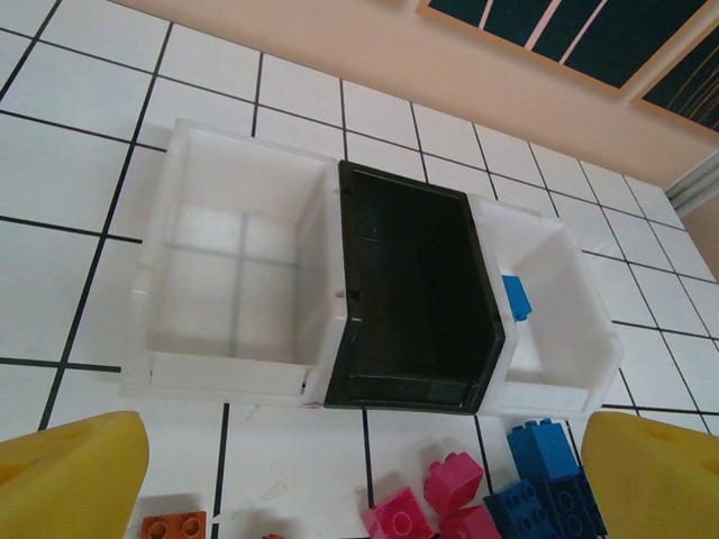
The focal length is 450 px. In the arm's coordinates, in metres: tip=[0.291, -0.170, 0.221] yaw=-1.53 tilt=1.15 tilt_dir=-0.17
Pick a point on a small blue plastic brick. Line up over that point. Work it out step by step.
Small blue plastic brick: at (543, 455)
Spot straight below the gripper: (207, 536)
Error right in the image ≈ 0.230 m
Error up in the image ≈ 0.059 m
Image right, in the arm's axes = (cos(yaw), sin(yaw)) = (cos(-1.53), sin(-1.53)) = (0.041, -0.999)
Image up, in the arm's axes = (-sin(yaw), cos(yaw)) = (0.999, 0.041)
Move = error right × image right + error up × image up = 0.230 × (0.041, -0.999) + 0.059 × (0.999, 0.041) = (0.068, -0.227) m
Target = tip + move = (0.291, -0.170) + (0.068, -0.227) = (0.359, -0.397) m
Length of the move = √(0.068² + (-0.227)²) = 0.237 m
Lined up before the move (within 0.02 m)? 0.237 ≥ 0.02, so no
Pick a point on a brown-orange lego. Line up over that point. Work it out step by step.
Brown-orange lego: at (175, 522)
Spot straight below the gripper: (207, 536)
Error right in the image ≈ -0.020 m
Error up in the image ≈ 0.004 m
Image right, in the arm's axes = (cos(yaw), sin(yaw)) = (cos(-1.53), sin(-1.53)) = (0.041, -0.999)
Image up, in the arm's axes = (-sin(yaw), cos(yaw)) = (0.999, 0.041)
Move = error right × image right + error up × image up = -0.020 × (0.041, -0.999) + 0.004 × (0.999, 0.041) = (0.003, 0.020) m
Target = tip + move = (0.291, -0.170) + (0.003, 0.020) = (0.294, -0.150) m
Length of the move = √(0.003² + 0.020²) = 0.02022 m
Lined up before the move (within 0.02 m)? 0.02022 ≥ 0.02, so no
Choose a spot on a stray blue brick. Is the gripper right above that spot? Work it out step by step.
Stray blue brick: at (520, 305)
Spot straight below the gripper: (207, 536)
Error right in the image ≈ 0.238 m
Error up in the image ≈ 0.189 m
Image right, in the arm's axes = (cos(yaw), sin(yaw)) = (cos(-1.53), sin(-1.53)) = (0.041, -0.999)
Image up, in the arm's axes = (-sin(yaw), cos(yaw)) = (0.999, 0.041)
Move = error right × image right + error up × image up = 0.238 × (0.041, -0.999) + 0.189 × (0.999, 0.041) = (0.199, -0.230) m
Target = tip + move = (0.291, -0.170) + (0.199, -0.230) = (0.490, -0.400) m
Length of the move = √(0.199² + (-0.230)²) = 0.304 m
Lined up (within 0.02 m)? 0.304 ≥ 0.02, so no
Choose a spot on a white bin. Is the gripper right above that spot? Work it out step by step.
White bin: at (240, 309)
Spot straight below the gripper: (207, 536)
Error right in the image ≈ -0.004 m
Error up in the image ≈ 0.147 m
Image right, in the arm's axes = (cos(yaw), sin(yaw)) = (cos(-1.53), sin(-1.53)) = (0.041, -0.999)
Image up, in the arm's axes = (-sin(yaw), cos(yaw)) = (0.999, 0.041)
Move = error right × image right + error up × image up = -0.004 × (0.041, -0.999) + 0.147 × (0.999, 0.041) = (0.147, 0.010) m
Target = tip + move = (0.291, -0.170) + (0.147, 0.010) = (0.438, -0.160) m
Length of the move = √(0.147² + 0.010²) = 0.147 m
Lined up (within 0.02 m)? 0.147 ≥ 0.02, so no
